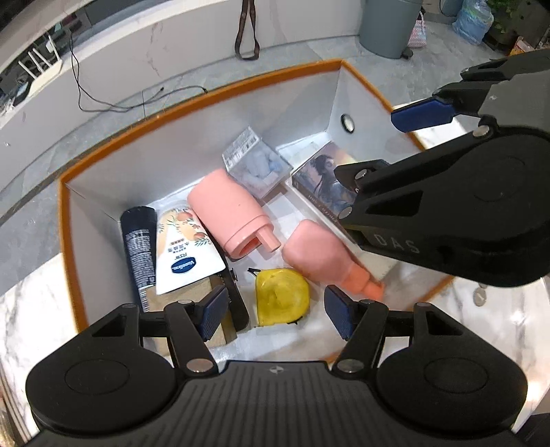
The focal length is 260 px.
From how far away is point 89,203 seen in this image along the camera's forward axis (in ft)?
0.63

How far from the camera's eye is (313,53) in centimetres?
93.8

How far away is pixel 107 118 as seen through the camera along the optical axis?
2.803ft

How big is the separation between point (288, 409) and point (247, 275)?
0.582 ft

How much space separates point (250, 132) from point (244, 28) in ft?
3.16

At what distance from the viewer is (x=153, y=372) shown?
2.06 inches

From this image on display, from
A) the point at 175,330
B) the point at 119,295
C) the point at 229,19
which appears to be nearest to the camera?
the point at 175,330

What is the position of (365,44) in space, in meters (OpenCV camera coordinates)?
(0.437, -0.904, 0.954)

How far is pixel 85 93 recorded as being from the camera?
73.1cm

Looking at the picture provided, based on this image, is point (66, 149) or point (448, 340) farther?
point (66, 149)

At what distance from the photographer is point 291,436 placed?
3.9cm

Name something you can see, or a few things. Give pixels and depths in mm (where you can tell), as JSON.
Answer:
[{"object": "orange-rimmed white box", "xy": [193, 102]}, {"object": "Vaseline tube", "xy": [182, 247], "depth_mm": 185}, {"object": "black tube", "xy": [138, 241], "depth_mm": 215}, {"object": "yellow tape measure", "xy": [281, 296], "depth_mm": 197}]

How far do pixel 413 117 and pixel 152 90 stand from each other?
110.2cm

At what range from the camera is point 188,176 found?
0.24 meters

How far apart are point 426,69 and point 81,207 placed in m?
1.42

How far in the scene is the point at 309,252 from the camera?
0.640ft

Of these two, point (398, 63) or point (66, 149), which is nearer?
point (66, 149)

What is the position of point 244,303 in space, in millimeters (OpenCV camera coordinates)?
(-27, 64, 213)
